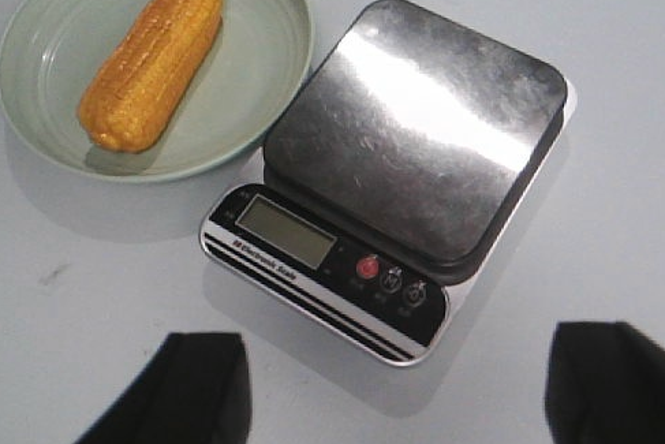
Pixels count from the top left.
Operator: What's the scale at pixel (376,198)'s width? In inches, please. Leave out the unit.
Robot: 5.5
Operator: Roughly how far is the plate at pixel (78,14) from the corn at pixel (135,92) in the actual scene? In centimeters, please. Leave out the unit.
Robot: 11.7
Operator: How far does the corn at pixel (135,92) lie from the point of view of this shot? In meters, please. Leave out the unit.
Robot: 0.386
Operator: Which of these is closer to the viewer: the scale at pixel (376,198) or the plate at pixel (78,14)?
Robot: scale
